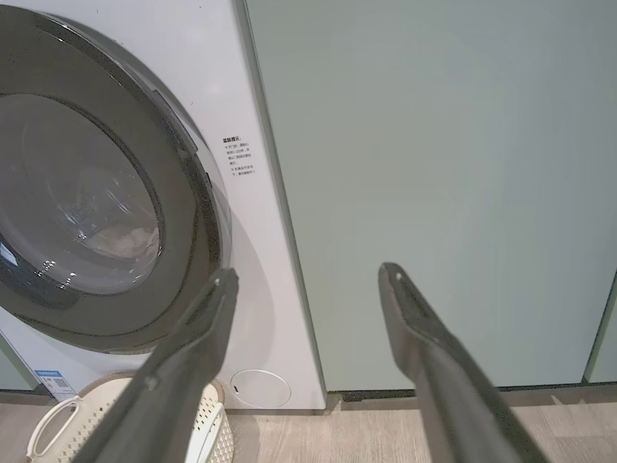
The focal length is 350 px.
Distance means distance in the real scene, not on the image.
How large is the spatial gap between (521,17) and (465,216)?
0.694ft

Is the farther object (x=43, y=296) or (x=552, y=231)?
(x=43, y=296)

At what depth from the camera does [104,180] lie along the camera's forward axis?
0.451 m

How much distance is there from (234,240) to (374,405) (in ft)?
1.408

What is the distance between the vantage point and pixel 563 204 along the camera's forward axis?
1.310 feet

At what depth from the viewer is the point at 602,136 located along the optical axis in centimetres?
36.1

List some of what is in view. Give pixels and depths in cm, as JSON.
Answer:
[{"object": "green panel", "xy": [458, 155], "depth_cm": 38.3}]

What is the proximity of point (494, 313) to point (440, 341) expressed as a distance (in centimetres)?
47.7

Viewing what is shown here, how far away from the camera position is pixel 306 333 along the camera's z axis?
1.755 feet

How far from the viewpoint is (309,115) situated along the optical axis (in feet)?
1.240

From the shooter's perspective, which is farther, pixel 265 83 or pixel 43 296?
pixel 43 296

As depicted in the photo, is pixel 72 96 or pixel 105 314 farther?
pixel 105 314

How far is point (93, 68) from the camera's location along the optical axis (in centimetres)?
35.7

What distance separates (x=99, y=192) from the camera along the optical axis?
46.6 cm

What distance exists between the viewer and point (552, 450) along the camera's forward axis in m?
0.538

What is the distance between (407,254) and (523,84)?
8.96 inches

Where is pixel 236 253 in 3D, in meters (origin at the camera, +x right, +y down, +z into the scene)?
(-0.101, 0.032, 0.474)

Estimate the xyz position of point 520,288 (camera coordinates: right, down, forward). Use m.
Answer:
(0.286, 0.078, 0.459)
